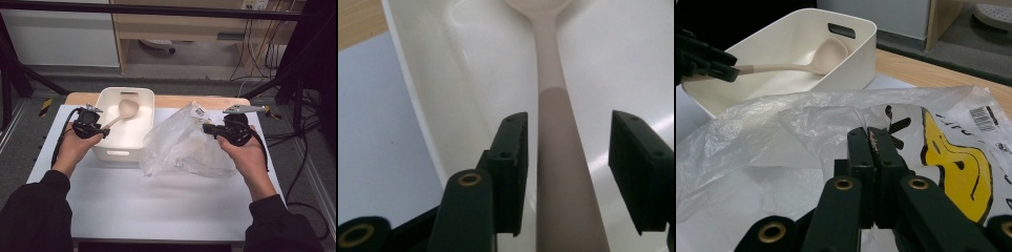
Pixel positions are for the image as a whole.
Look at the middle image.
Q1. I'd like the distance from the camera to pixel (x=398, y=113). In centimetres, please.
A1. 22.3cm

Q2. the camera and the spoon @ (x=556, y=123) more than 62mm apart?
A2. yes

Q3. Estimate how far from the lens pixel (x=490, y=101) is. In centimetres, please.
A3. 21.0cm

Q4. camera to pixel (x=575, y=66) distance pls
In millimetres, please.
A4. 207mm

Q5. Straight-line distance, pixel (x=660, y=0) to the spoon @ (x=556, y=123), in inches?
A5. 7.4in

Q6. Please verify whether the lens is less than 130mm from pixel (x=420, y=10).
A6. no

